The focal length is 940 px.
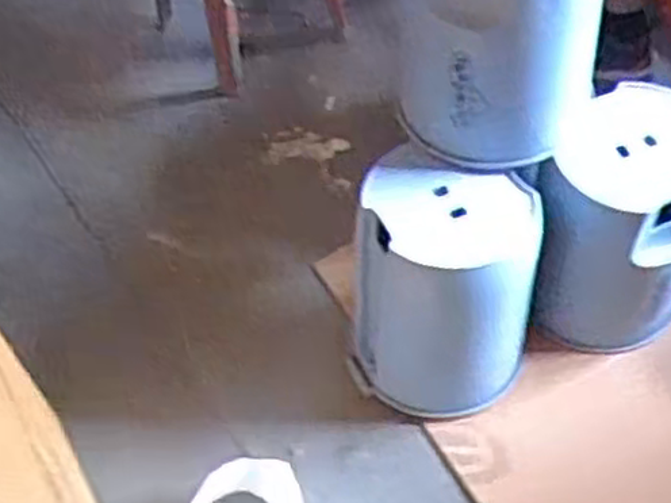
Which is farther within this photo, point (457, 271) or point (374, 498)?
point (374, 498)

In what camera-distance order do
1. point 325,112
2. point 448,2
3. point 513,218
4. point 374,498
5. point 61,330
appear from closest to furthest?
point 448,2 → point 513,218 → point 374,498 → point 61,330 → point 325,112

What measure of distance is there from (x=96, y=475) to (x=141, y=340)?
341 mm

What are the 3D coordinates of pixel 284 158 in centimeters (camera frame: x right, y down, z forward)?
(-10.3, -18.8, 191.3)

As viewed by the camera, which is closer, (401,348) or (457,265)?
(457,265)

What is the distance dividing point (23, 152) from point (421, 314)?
99.3 cm

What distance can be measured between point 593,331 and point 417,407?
300mm

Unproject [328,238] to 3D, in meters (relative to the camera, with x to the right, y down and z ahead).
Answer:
(-0.015, -0.026, 1.938)

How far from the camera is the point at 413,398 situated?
4.660 ft

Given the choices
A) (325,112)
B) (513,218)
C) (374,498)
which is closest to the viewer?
(513,218)

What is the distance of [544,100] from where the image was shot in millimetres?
1250

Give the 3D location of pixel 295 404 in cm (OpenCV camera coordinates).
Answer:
(-7.5, 29.0, 178.7)

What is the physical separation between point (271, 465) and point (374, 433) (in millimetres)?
169

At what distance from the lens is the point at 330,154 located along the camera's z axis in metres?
1.921

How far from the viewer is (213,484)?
1.385 meters

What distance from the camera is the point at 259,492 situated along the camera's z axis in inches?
54.99

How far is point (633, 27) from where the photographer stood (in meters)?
2.007

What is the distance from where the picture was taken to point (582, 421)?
145.4cm

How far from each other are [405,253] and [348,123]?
947 millimetres

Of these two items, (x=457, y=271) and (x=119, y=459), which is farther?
(x=119, y=459)

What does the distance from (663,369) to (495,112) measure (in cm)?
53.7

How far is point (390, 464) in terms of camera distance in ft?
4.657

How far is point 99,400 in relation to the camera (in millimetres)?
1779
